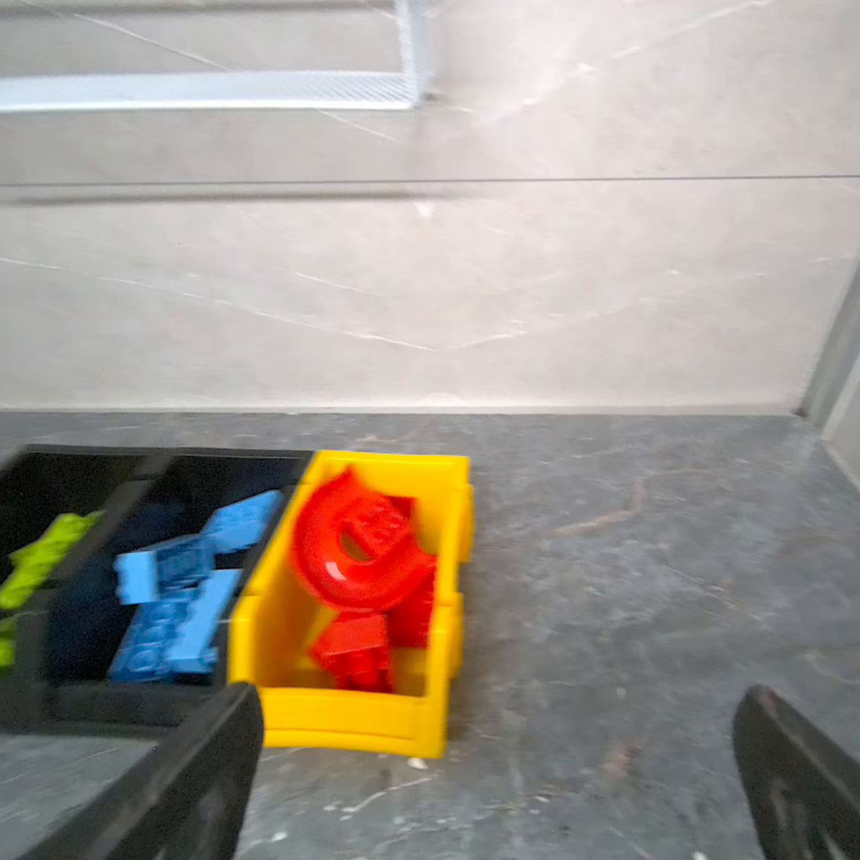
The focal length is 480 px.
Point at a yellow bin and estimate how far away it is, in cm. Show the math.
Pixel: (312, 714)
Opposite edges: (243, 593), (461, 608)
Apparent size = √((461 − 243)² + (608 − 593)²) = 219 px
Actual size ≈ 12.8 cm
Distance from the camera = focal length × actual size / apparent size = 480 × 12.8 / 219 = 28.1 cm
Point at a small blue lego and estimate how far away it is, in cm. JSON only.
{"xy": [236, 524], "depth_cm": 38.0}
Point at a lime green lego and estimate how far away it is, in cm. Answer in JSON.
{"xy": [26, 557], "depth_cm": 35.7}
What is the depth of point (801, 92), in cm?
41.6
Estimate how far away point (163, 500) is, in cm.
36.4
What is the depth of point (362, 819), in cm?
26.6
